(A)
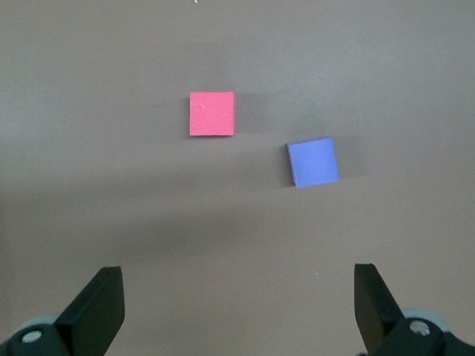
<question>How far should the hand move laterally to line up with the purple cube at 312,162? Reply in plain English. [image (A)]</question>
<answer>The side-to-side move that centers the gripper on the purple cube at 312,162 is 0.078 metres to the right.</answer>
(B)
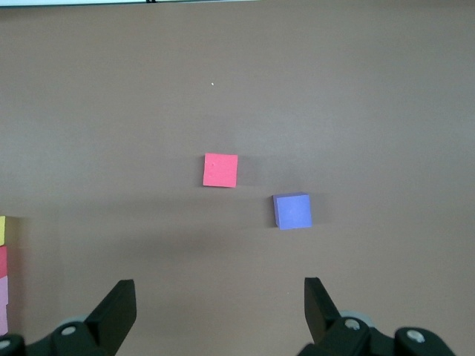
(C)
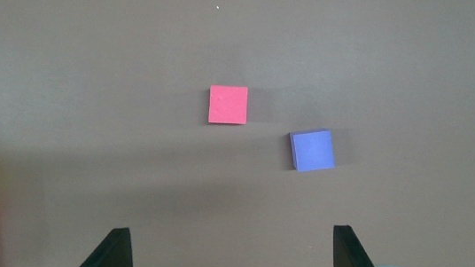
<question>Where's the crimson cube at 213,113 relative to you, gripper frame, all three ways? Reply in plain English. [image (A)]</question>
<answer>In gripper coordinates, the offset from the fingertips to the crimson cube at 213,113 is 0.056 metres to the left, 0.039 metres up and 0.378 metres forward.</answer>
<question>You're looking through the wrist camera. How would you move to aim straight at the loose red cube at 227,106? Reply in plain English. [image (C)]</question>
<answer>To line the gripper up with the loose red cube at 227,106, it should move 0.029 metres to the left and 0.018 metres up.</answer>
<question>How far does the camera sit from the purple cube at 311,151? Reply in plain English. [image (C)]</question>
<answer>Looking through the camera, the purple cube at 311,151 is about 0.545 metres away.</answer>
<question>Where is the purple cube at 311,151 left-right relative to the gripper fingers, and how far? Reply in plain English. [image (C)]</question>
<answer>The arm's lateral step to align the jaws with the purple cube at 311,151 is 0.103 metres to the right.</answer>
